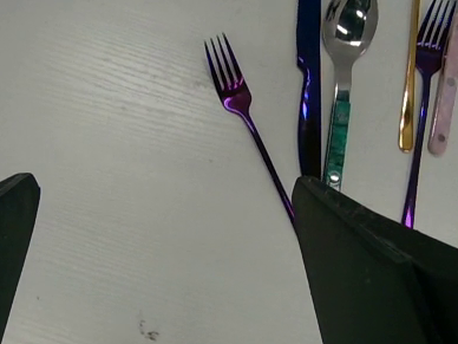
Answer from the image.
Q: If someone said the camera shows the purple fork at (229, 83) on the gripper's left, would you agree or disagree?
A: Disagree.
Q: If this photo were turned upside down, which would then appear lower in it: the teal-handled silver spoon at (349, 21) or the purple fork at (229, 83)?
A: The teal-handled silver spoon.
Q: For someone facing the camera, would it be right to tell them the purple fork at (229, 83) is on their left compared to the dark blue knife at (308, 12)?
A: No.
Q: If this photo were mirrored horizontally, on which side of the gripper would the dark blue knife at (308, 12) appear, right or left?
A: Left.
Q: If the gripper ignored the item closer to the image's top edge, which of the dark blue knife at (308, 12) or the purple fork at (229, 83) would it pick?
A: The purple fork.
